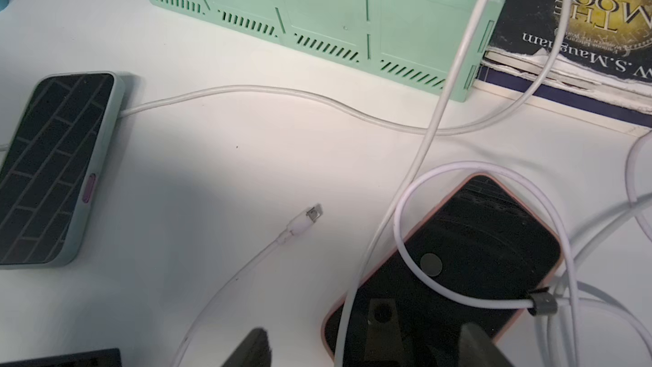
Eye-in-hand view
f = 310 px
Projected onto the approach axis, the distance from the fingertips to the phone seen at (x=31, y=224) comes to 11.0 centimetres.
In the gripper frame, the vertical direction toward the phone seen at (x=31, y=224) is down.
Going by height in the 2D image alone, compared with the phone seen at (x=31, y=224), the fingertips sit lower.
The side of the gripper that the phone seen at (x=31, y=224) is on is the left.
